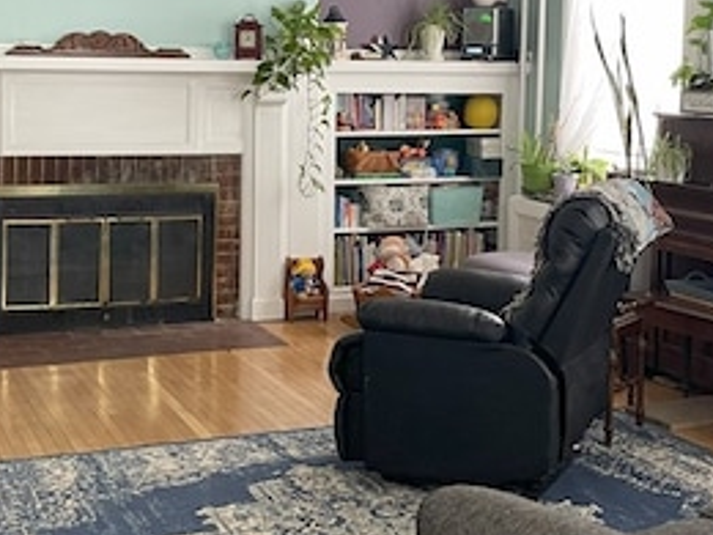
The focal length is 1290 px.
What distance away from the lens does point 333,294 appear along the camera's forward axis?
7.31 m

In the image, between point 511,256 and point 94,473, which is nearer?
point 94,473

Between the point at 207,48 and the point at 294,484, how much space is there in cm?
312

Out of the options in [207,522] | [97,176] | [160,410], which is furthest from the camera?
[97,176]

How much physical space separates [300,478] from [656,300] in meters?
1.57

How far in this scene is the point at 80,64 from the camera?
250 inches

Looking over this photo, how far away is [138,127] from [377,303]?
2.84 meters

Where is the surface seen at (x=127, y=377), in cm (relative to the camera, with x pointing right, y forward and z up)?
(-101, 579, -48)

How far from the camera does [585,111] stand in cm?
696

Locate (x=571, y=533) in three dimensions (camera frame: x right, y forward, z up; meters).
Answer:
(0.35, 2.15, -0.43)

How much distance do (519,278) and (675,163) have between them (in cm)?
96

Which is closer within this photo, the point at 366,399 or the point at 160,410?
the point at 366,399

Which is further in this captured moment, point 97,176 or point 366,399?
point 97,176

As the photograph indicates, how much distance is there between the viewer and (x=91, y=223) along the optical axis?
6.65 metres

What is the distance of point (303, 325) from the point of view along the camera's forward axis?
22.8ft

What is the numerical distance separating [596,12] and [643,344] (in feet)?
7.99

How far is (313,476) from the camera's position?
14.6 feet

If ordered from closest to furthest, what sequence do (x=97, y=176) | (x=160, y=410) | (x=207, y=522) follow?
(x=207, y=522) → (x=160, y=410) → (x=97, y=176)

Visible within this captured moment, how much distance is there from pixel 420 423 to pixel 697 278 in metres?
1.61

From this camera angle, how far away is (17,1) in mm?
6392

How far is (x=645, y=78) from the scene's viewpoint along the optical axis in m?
6.50

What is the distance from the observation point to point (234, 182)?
694 cm

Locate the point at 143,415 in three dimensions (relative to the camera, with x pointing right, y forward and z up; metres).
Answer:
(-0.84, 5.20, -0.58)
